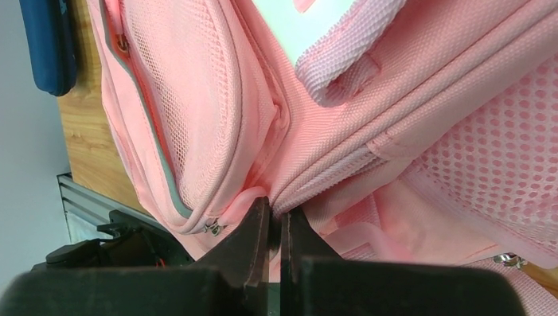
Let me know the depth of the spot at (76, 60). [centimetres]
47.8
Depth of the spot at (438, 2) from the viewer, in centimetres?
8.3
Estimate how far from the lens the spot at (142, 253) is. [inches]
16.9
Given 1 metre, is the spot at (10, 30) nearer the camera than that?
yes
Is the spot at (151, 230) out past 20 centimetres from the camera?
yes
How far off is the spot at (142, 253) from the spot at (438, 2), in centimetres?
43.7
